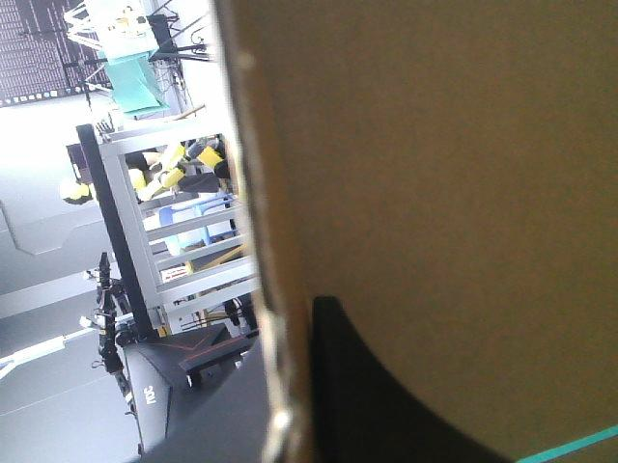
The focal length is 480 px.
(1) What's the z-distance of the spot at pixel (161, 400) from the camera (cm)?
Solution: 136.9 centimetres
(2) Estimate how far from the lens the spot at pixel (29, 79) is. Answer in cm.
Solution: 435.6 centimetres
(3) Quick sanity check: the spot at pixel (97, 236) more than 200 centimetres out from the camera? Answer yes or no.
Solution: yes
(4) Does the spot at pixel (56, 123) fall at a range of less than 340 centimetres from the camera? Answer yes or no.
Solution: no
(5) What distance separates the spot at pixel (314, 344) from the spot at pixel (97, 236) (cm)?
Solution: 506.6 centimetres
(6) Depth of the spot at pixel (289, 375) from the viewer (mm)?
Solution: 82 millimetres
